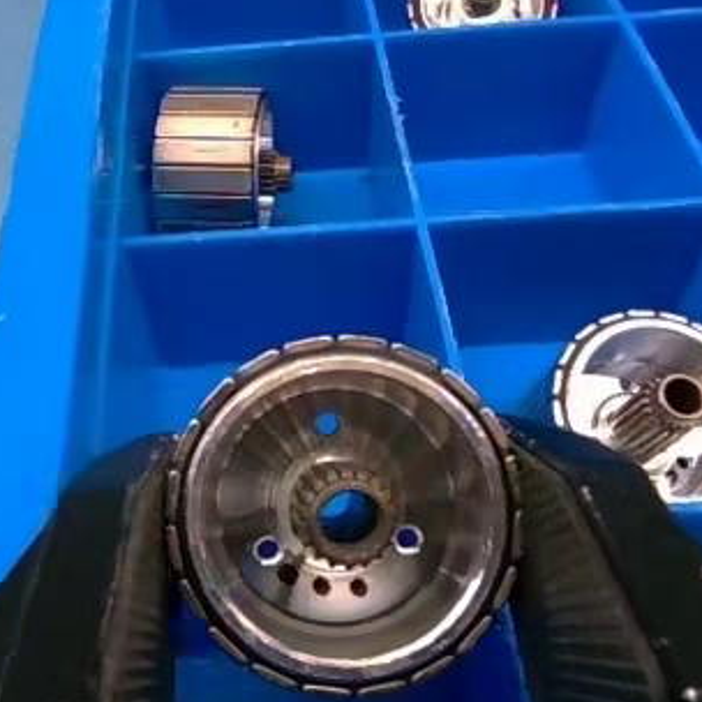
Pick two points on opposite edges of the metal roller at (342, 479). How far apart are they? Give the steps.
True size: about 3.8 cm
Edge pixels: (342, 338), (342, 693)
Size in the image = 693 - 338 = 355 px
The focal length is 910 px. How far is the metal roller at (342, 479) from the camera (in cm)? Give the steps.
Depth = focal length * true size / size in the image = 910 * 3.8 / 355 = 9.7 cm
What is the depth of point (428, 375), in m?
0.099
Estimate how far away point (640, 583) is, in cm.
6.8
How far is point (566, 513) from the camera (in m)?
0.078
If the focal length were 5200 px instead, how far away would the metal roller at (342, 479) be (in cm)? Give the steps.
Depth = focal length * true size / size in the image = 5200 * 3.8 / 355 = 55.7 cm
